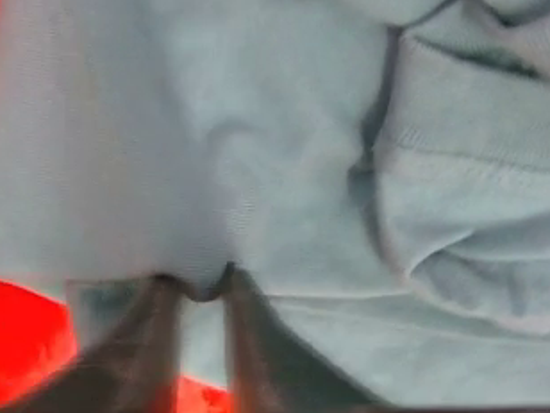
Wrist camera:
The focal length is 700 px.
the spot at (31, 324) distance to camera = 16.2cm
viewer distance to the spot at (397, 179) = 15.4cm
distance camera to the spot at (536, 170) = 15.4cm
depth to the spot at (115, 54) = 14.1cm
the spot at (422, 151) range from camera = 15.1cm
distance from camera to the spot at (95, 111) = 14.3cm
depth at the spot at (479, 67) = 14.6cm
3D dist the spot at (115, 54) to the spot at (479, 67) = 7.5cm
